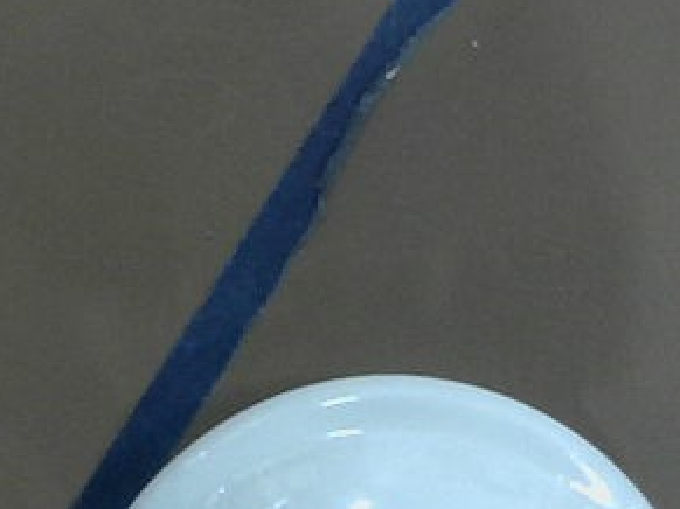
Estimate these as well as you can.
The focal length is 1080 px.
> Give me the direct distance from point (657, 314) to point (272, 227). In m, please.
0.070 m
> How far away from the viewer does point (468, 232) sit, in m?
0.193 m
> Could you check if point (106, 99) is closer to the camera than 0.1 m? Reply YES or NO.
NO
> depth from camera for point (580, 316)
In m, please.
0.194 m
